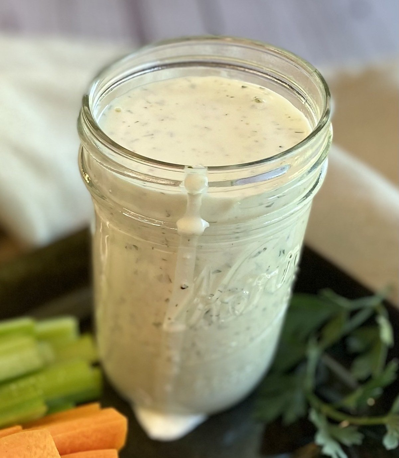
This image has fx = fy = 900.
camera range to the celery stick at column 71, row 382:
36.4 cm
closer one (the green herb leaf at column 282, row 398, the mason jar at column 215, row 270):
the mason jar
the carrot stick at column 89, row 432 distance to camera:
32.3 cm
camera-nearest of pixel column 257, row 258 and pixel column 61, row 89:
pixel column 257, row 258
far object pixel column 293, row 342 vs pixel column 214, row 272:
pixel column 293, row 342
